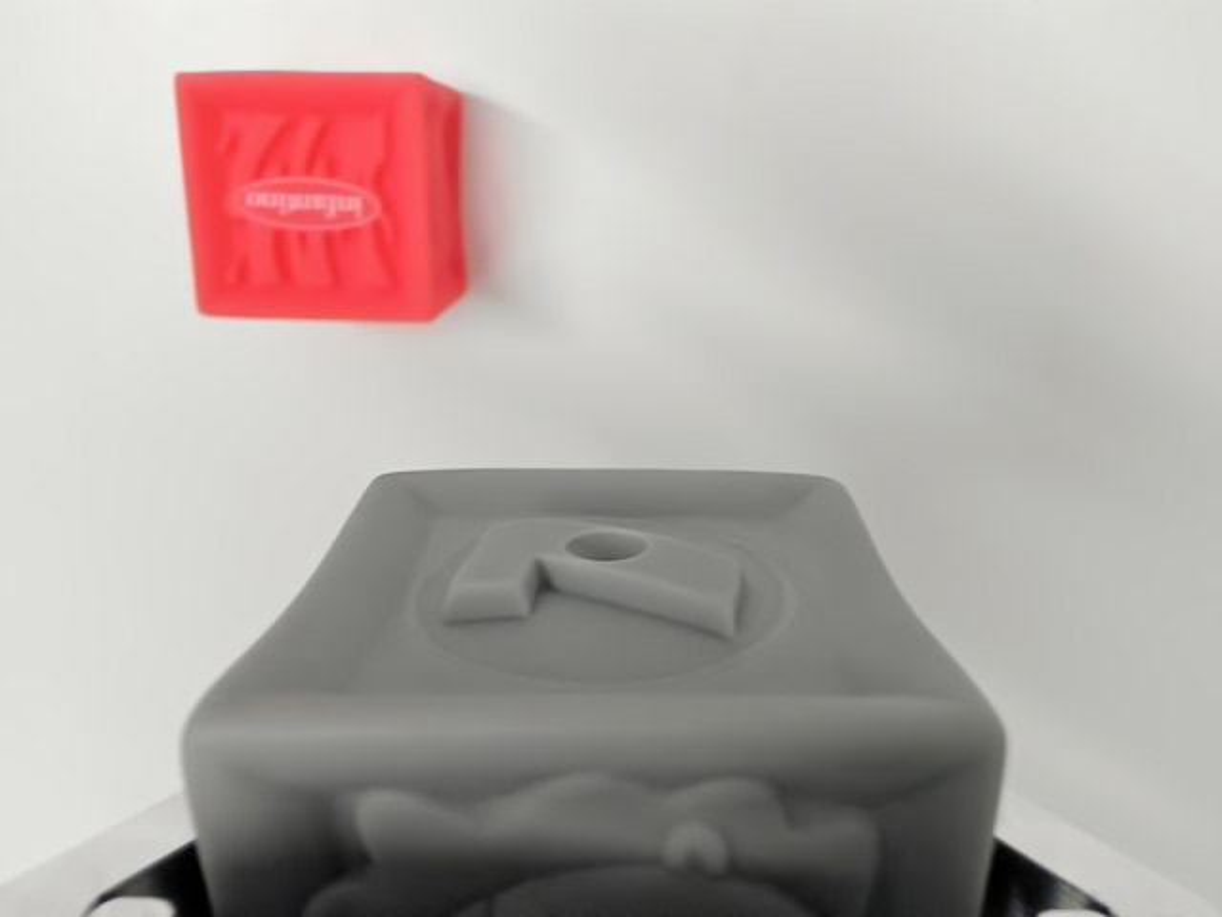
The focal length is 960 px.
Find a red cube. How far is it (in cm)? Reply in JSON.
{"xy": [319, 176], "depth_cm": 21.5}
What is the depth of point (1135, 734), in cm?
31.2
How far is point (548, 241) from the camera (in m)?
0.268
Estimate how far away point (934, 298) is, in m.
0.272
